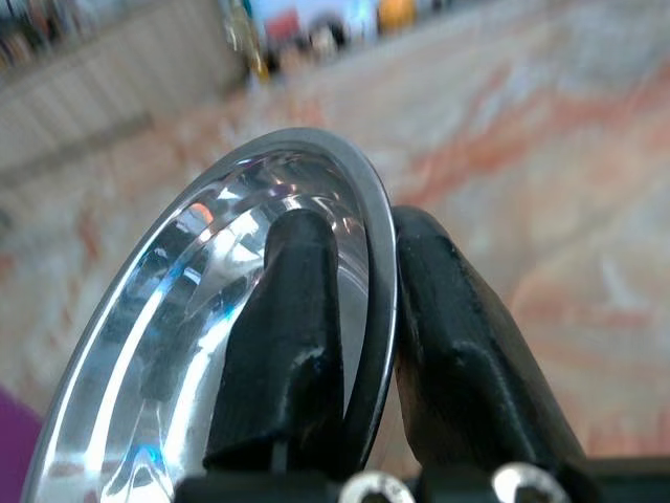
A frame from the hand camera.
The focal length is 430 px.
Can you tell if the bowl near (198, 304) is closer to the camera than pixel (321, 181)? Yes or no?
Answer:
no
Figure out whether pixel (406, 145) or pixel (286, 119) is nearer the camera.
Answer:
pixel (406, 145)
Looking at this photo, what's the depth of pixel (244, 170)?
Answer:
~158 mm
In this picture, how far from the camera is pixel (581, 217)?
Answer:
~221 mm
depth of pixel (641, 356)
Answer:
~153 mm
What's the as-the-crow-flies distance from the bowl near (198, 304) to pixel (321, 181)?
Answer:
~85 mm
